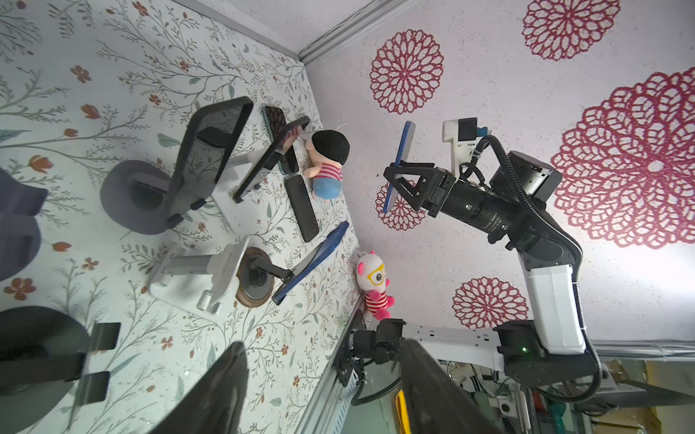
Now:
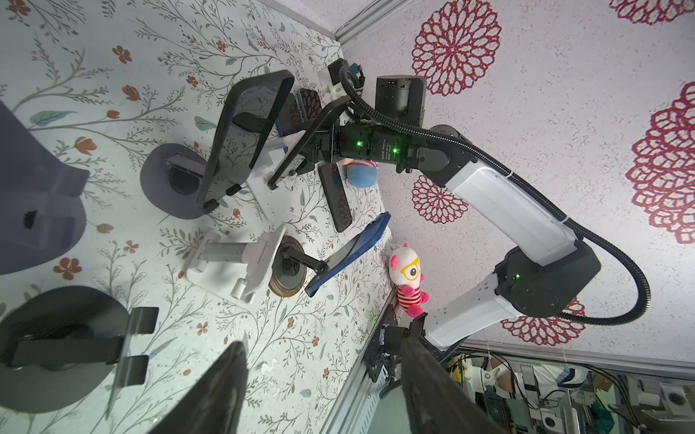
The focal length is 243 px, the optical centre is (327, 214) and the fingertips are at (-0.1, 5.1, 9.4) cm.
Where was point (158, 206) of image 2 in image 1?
[119, 222]
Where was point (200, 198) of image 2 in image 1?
[164, 213]
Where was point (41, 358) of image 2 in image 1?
out of view
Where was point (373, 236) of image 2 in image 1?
[333, 243]
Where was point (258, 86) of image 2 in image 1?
[219, 111]
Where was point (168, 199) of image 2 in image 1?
[130, 215]
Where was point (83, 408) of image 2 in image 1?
[37, 432]
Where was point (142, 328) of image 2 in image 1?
[102, 344]
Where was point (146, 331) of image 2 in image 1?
[107, 347]
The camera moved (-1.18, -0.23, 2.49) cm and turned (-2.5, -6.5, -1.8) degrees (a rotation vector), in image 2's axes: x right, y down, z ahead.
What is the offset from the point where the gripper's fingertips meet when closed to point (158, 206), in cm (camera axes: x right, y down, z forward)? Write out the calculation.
Match in image 1: (119, 222)
Lens distortion: small
Corrected for the turn = (119, 222) rotated by (2.5, 6.5, 1.8) degrees = (163, 206)
Parallax in x = 163 − 158 = 5 px, too small to triangulate
Estimated depth ≈ 26.9 cm
Right of the camera ≈ -18.5 cm
Down from the camera ≈ -0.9 cm
Offset = (right, down, depth) − fingertips = (-18.5, -0.9, 26.9) − (-0.1, 5.1, 9.4) = (-18.4, -6.0, 17.5) cm
Is that point where the fingertips would close? no
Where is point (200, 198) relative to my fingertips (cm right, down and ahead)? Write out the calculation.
Match in image 1: (164, 213)
Lens distortion: small
Corrected for the turn = (164, 213) rotated by (2.5, 6.5, 1.8) degrees = (201, 198)
Parallax in x = 201 − 200 = 1 px, too small to triangulate
Estimated depth ≈ 24.1 cm
Right of the camera = (x − centre x) × depth / focal length = (200 − 327) × 24.1 / 243 = -12.6 cm
Down from the camera = (y − centre y) × depth / focal length = (198 − 214) × 24.1 / 243 = -1.6 cm
Offset = (right, down, depth) − fingertips = (-12.6, -1.6, 24.1) − (-0.1, 5.1, 9.4) = (-12.5, -6.7, 14.7) cm
Is that point where the fingertips would close? no
